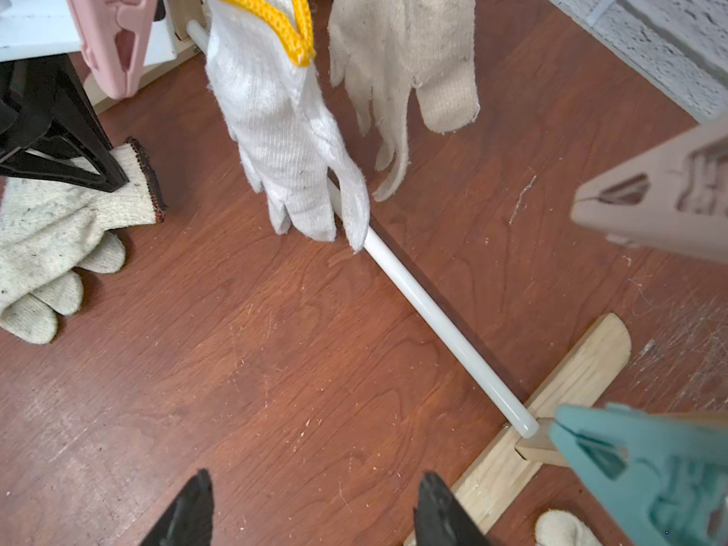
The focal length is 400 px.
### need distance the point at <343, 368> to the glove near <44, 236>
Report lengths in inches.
9.2 inches

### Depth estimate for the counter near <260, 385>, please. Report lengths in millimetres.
290 millimetres

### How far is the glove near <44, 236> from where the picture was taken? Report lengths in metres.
0.260 metres

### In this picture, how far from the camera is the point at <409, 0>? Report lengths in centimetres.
20.8 centimetres

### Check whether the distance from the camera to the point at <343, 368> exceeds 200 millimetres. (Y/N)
Y

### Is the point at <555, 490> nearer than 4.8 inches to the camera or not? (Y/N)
N

